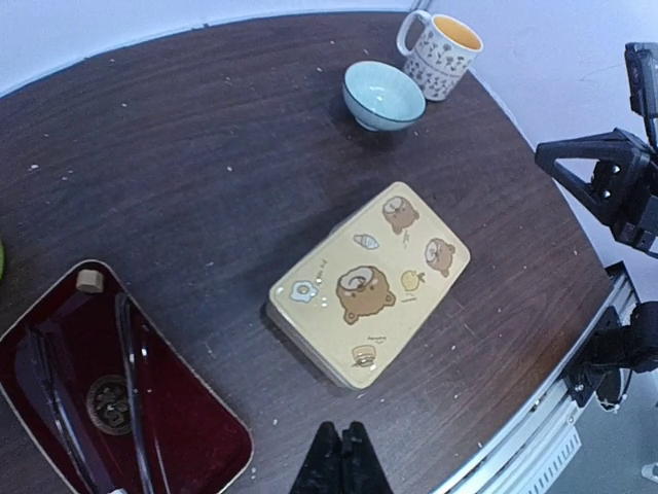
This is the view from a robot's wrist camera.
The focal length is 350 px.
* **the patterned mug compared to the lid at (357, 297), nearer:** The lid
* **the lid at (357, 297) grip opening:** 0.116 metres
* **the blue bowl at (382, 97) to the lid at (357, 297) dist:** 0.298 metres
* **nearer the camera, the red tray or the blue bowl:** The red tray
